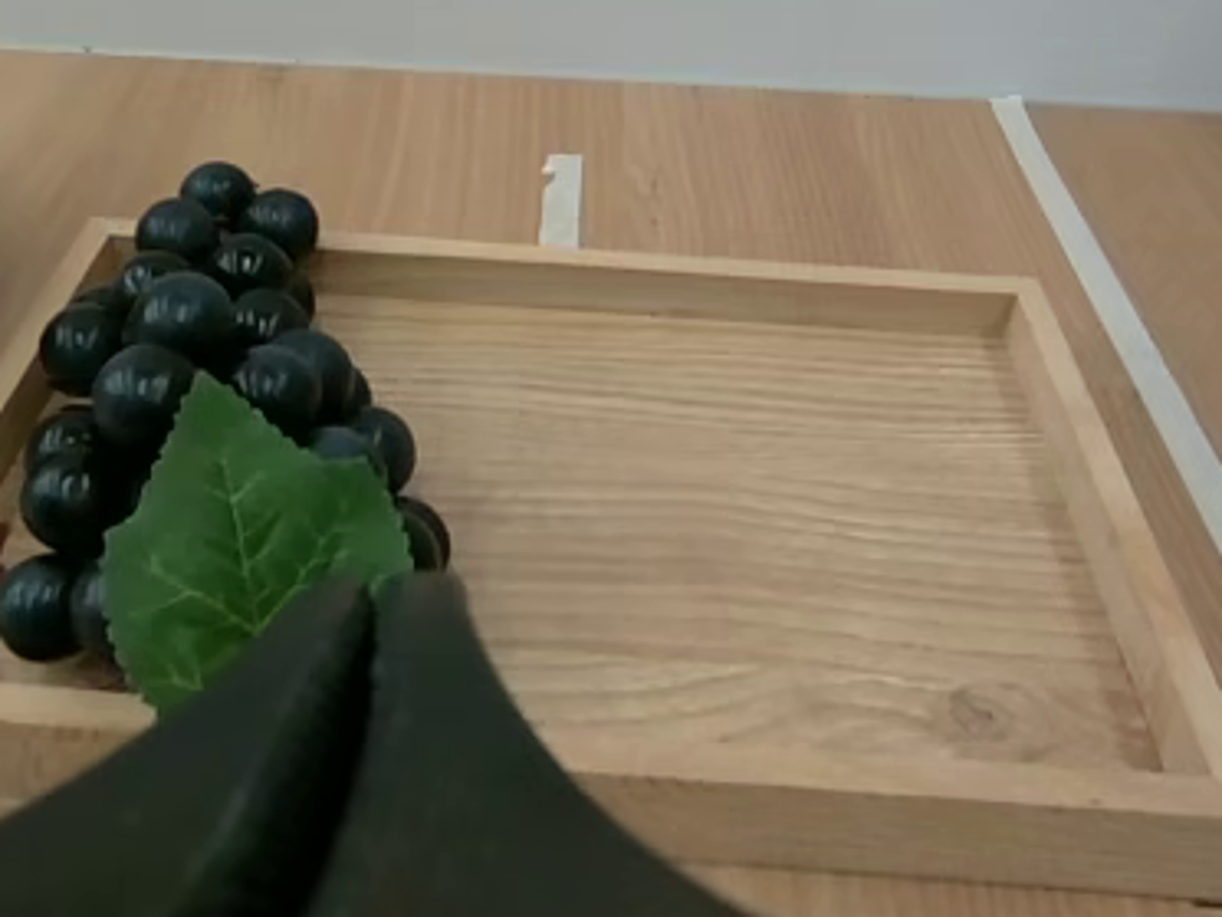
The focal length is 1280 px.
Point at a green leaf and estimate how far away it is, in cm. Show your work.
Location: (244, 517)
Endpoints: (104, 589), (325, 460)
Size in the image = sqrt((325 - 104)^2 + (589 - 460)^2) = 256 px
Real size ≈ 4.3 cm
Depth = focal length * real size / size in the image = 1280 * 4.3 / 256 = 21.5 cm
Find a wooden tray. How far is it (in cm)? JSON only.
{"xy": [822, 589], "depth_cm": 27.3}
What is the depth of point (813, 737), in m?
0.24
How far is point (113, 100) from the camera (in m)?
0.46
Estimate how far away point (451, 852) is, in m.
0.07
